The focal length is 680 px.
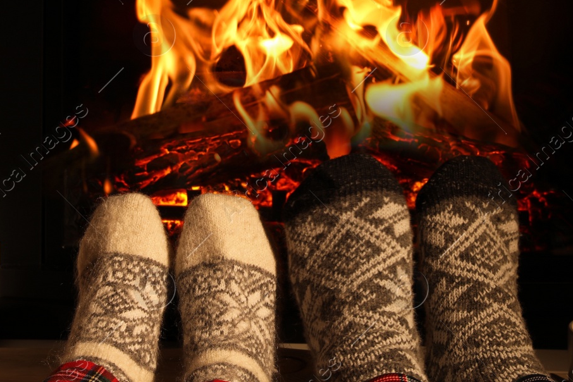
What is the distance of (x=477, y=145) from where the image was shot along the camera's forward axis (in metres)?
1.10

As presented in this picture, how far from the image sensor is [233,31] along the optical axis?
110 cm

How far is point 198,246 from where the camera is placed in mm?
927

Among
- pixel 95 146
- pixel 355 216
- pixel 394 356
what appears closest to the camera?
pixel 394 356

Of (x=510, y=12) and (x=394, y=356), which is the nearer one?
(x=394, y=356)

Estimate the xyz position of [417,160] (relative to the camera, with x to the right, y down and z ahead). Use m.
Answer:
(0.21, -0.05, 1.10)

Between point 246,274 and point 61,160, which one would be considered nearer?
point 246,274

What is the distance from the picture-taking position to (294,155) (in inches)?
43.4

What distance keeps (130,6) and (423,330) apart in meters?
0.71

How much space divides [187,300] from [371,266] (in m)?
0.25

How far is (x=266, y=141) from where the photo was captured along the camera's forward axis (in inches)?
43.3

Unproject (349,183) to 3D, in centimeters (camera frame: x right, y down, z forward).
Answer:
(9, -1, 94)

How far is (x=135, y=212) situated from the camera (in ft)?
3.08

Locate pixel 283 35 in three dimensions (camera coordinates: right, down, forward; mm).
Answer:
(-5, -255, 1097)

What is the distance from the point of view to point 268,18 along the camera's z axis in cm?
109

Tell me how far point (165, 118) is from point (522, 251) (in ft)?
2.01

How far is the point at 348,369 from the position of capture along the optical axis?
782mm

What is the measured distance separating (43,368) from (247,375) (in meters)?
0.38

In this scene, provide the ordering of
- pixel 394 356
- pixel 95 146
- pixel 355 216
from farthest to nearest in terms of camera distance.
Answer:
pixel 95 146 → pixel 355 216 → pixel 394 356

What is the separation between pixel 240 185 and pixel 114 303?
1.05ft

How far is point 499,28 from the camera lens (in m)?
1.08

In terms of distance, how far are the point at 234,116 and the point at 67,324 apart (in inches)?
16.7
